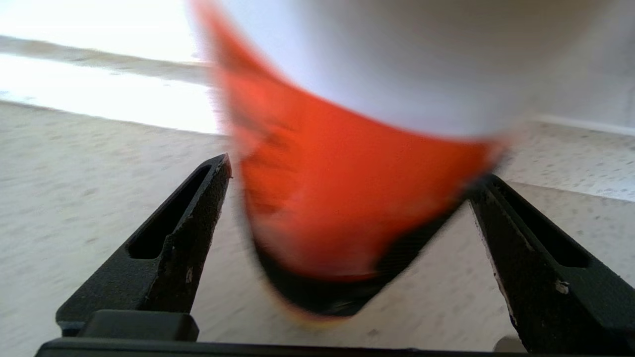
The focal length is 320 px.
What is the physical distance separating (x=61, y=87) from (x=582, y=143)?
0.990 feet

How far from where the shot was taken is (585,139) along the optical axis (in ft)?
0.56

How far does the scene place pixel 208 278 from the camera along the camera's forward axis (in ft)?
0.54

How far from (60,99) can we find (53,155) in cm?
3.7

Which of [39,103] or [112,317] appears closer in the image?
[112,317]

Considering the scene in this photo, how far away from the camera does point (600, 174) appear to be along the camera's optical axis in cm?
18.8

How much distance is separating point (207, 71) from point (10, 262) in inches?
5.33

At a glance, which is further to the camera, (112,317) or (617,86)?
(617,86)

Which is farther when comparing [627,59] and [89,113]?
[89,113]

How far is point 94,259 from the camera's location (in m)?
0.16

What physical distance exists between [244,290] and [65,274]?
0.286ft

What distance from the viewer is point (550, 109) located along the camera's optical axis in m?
0.16

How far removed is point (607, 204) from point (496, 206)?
0.16m

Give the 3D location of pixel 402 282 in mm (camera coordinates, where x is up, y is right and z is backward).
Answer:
(-52, 45, -169)

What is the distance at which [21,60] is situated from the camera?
17.9 centimetres

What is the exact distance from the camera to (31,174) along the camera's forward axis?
183 mm

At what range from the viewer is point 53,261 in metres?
0.16

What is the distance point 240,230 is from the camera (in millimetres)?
180

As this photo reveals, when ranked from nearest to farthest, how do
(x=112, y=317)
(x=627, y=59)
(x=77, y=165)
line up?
1. (x=112, y=317)
2. (x=627, y=59)
3. (x=77, y=165)

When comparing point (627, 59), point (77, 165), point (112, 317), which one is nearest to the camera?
point (112, 317)

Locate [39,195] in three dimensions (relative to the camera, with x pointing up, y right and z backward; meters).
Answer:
(-0.006, -0.155, -0.176)

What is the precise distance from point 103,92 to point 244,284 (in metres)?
0.14

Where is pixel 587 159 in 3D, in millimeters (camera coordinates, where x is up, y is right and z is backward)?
(14, 154, -182)
